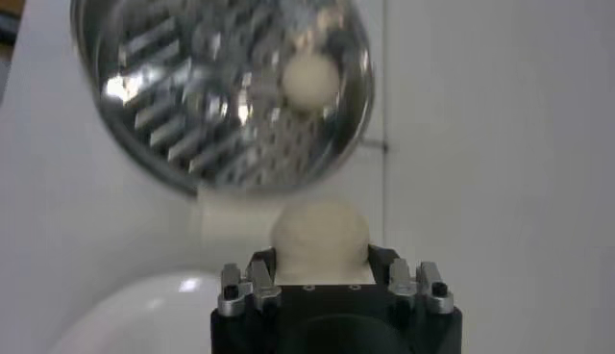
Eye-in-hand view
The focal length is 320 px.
<question>Is the pot at (x=219, y=88) nearer to the camera than pixel (x=553, y=230), or the other way round?</question>
<answer>pot at (x=219, y=88)</answer>
<question>Report the depth value at pixel (x=106, y=225). In cm, please. Number only.</question>
<answer>42.3</answer>
<question>Which would the camera see as farther away: pixel (x=84, y=100) or pixel (x=390, y=155)?</question>
<answer>pixel (x=390, y=155)</answer>
